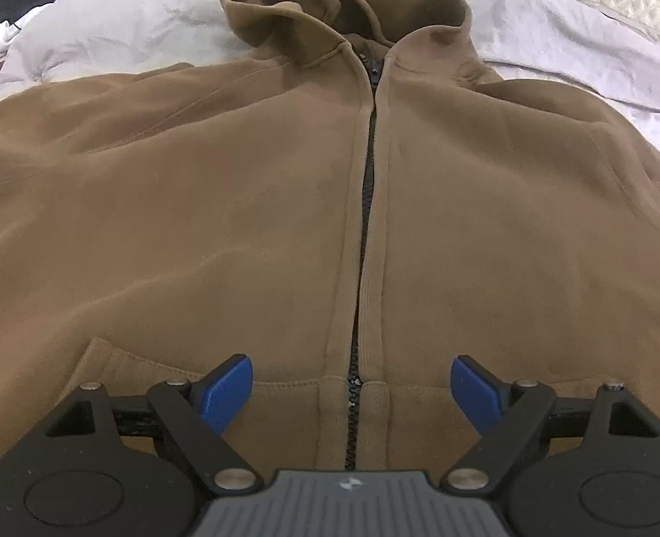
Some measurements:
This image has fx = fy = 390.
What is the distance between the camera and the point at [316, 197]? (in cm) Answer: about 26.1 centimetres
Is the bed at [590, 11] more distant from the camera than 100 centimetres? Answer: no
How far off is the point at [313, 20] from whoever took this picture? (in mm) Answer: about 372 millimetres
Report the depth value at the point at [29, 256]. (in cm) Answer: about 21.5 centimetres
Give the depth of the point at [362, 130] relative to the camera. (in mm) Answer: about 308 millimetres
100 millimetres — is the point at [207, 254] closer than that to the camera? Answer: no
